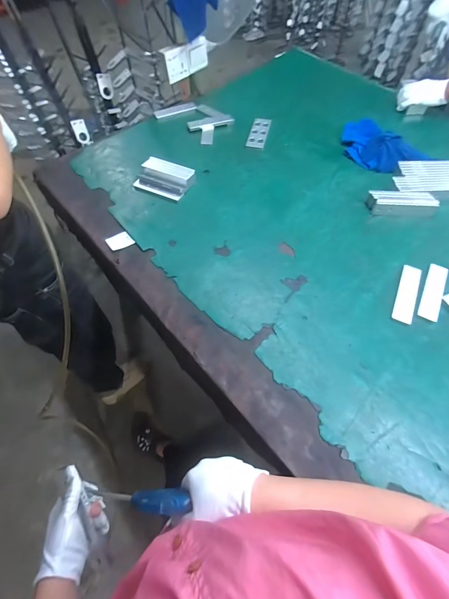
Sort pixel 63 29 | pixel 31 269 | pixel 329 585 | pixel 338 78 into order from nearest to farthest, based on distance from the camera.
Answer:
pixel 329 585
pixel 31 269
pixel 338 78
pixel 63 29

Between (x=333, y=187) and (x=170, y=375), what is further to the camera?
(x=170, y=375)

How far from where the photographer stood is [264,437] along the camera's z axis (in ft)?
1.641

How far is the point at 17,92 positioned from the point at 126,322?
129.4cm

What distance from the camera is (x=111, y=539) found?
101.3 cm

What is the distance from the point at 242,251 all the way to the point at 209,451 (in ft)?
2.492

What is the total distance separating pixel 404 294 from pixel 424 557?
1.830 feet

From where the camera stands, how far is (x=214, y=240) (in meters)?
0.738

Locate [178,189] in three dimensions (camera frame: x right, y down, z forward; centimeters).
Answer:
(-13.0, -31.2, 80.5)

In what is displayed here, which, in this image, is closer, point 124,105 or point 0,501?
point 0,501

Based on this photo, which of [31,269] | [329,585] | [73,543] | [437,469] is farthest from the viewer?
[31,269]

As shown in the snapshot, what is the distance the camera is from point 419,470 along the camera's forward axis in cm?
47.6

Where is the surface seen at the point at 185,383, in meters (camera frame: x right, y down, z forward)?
(-0.153, 0.330, 1.112)

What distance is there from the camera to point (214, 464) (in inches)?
14.87

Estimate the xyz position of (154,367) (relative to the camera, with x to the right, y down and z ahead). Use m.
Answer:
(-0.306, 0.298, 1.245)

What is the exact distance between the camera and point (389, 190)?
0.760m

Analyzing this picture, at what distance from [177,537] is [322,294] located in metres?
0.514

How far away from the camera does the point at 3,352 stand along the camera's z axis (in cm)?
138.1

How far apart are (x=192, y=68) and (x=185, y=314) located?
0.879m

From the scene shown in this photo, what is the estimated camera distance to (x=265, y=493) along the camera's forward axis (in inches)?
13.29

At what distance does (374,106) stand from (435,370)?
3.161 feet

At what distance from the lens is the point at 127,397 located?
1256 mm

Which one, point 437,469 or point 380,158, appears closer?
point 437,469
